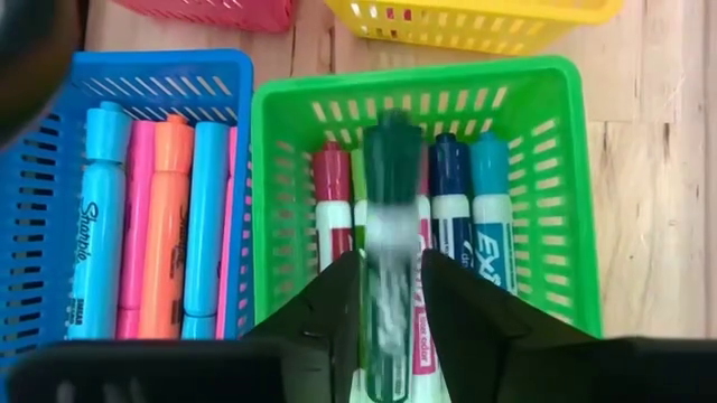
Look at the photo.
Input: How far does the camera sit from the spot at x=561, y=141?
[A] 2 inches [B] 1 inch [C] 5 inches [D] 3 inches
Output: [C]
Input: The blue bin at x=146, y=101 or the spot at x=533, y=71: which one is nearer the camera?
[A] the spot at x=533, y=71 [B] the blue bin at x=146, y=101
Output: [A]
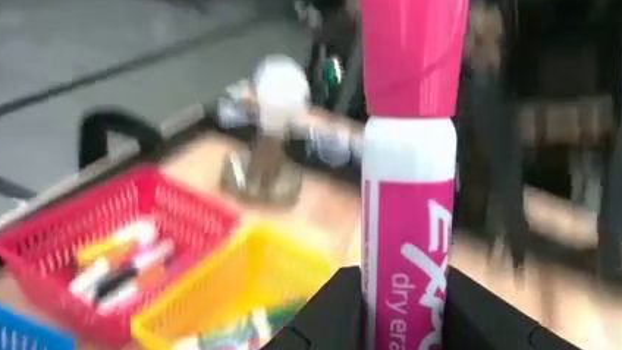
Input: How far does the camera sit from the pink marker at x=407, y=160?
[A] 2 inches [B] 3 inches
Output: [B]
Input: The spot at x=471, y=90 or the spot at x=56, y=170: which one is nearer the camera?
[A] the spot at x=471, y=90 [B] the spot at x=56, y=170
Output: [A]
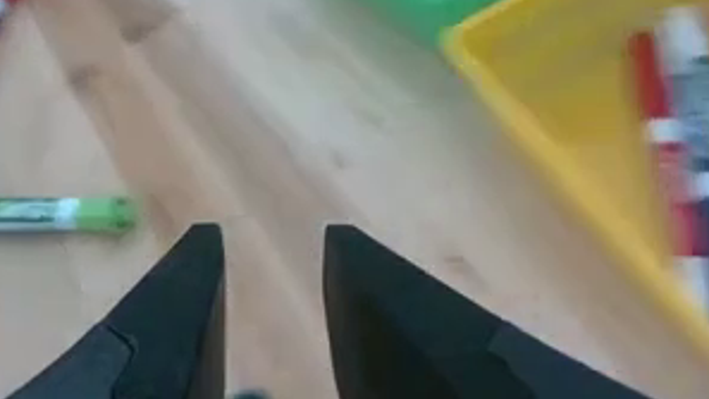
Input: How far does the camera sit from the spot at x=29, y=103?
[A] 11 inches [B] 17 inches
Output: [B]
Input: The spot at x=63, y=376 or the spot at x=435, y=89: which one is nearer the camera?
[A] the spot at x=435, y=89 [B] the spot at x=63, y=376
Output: [B]
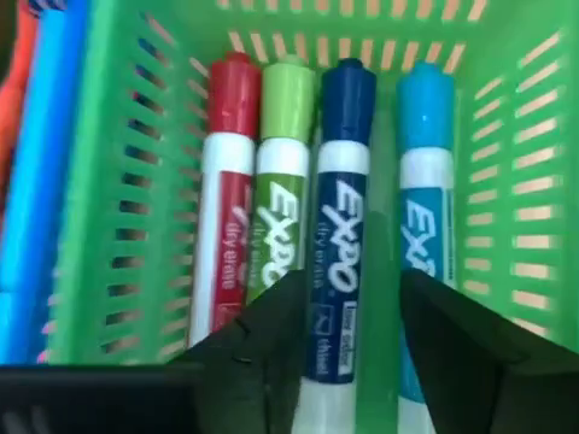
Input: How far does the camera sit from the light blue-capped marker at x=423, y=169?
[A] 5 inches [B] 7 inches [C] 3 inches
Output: [A]
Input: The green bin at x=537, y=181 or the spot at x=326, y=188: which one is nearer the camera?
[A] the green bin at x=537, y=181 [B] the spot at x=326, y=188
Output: [A]
